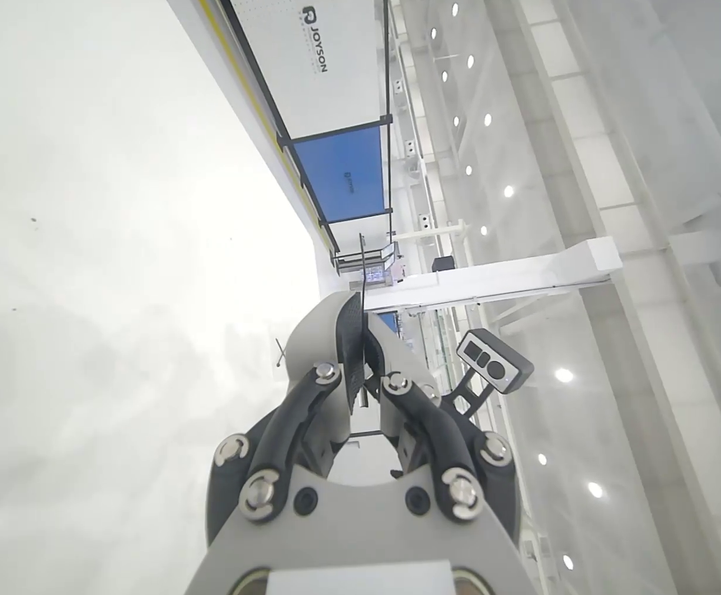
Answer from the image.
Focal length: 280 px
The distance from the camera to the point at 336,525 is 0.06 m.
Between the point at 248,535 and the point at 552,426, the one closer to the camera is the point at 248,535.
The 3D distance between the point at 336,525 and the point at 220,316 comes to 0.29 m.
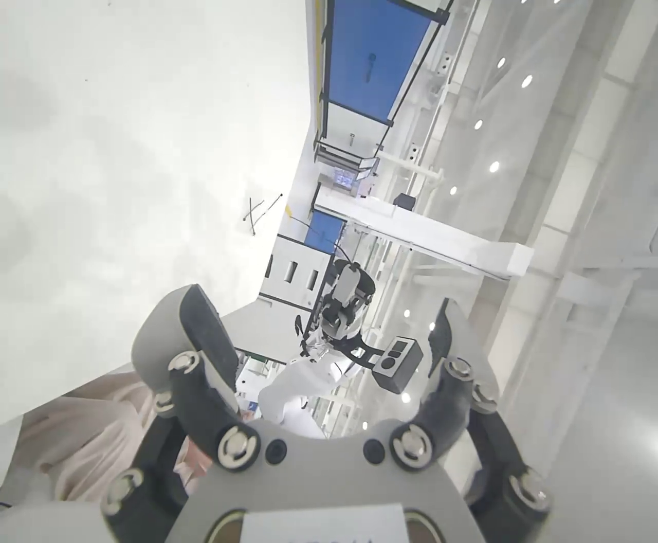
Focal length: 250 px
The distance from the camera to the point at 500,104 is 4.59 m.
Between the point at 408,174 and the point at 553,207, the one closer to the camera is the point at 553,207.
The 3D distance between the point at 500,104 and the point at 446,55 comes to 1.52 m.
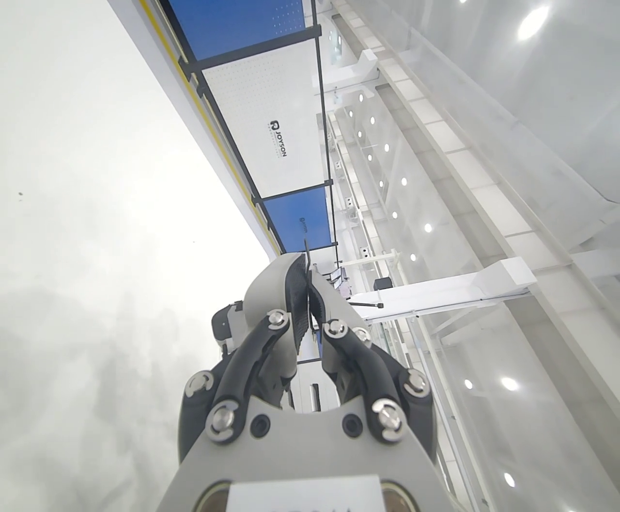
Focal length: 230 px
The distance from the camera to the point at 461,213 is 4.39 m.
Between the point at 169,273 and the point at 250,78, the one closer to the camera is the point at 169,273.
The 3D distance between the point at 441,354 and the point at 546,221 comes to 3.27 m.
